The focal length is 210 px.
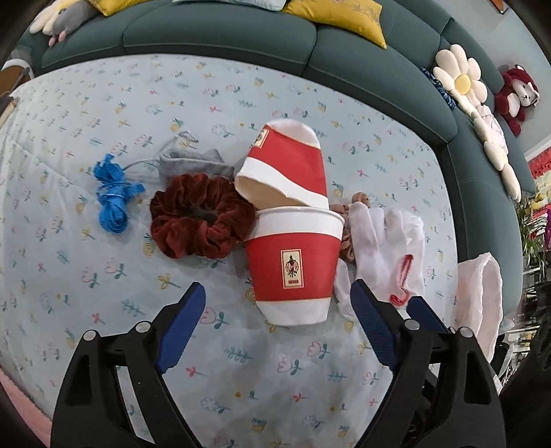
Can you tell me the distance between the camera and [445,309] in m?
0.22

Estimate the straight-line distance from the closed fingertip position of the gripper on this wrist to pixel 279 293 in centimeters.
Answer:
2.0

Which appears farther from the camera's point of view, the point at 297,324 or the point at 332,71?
the point at 332,71

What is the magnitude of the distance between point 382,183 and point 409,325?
0.713 ft

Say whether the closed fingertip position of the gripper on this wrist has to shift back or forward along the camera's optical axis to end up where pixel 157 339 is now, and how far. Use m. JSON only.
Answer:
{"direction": "back", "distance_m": 0.065}

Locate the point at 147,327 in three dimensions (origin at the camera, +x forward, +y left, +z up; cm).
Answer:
(6.9, 5.4, -4.3)

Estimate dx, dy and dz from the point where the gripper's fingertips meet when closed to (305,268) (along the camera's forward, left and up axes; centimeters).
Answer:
(1.6, -2.1, 0.4)

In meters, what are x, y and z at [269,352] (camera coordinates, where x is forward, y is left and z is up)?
(0.155, 0.006, -0.107)

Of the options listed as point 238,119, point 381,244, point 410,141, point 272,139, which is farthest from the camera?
point 410,141

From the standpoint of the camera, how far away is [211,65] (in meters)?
0.24

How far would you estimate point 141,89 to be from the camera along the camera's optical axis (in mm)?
203

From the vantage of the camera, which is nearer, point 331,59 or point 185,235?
point 185,235

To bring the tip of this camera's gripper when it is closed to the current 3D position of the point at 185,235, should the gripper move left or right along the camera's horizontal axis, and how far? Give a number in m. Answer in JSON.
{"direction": "left", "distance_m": 0.066}

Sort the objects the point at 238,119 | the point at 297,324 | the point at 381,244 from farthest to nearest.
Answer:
the point at 238,119 > the point at 381,244 > the point at 297,324

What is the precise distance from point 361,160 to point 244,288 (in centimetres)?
20.6

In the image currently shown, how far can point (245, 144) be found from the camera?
0.697 ft

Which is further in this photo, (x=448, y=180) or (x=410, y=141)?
(x=448, y=180)

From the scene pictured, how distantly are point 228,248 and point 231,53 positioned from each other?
66.9cm

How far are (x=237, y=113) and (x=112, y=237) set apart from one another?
0.19 m

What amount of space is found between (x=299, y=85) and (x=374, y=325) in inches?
12.50

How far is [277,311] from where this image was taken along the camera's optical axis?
14.5cm

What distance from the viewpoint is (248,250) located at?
0.534ft

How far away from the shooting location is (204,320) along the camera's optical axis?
15.2 centimetres

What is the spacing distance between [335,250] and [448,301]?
0.23 m

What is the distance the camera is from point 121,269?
0.14 m

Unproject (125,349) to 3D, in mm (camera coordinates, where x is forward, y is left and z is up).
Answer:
(55, 57, -48)

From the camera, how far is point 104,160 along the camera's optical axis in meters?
0.14
